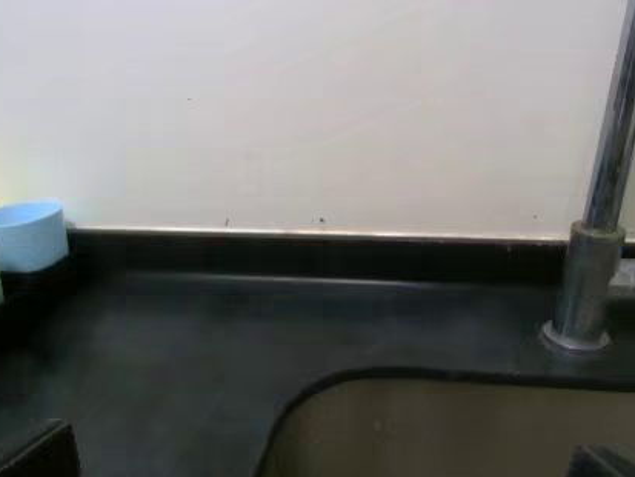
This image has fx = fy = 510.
Before grasping the sink basin at x=477, y=463, what lateral and vertical alignment move is needed? right 0.116 meters; down 0.232 meters
Give the distance from the end effector fingertips to the faucet at x=608, y=171. 0.335 meters
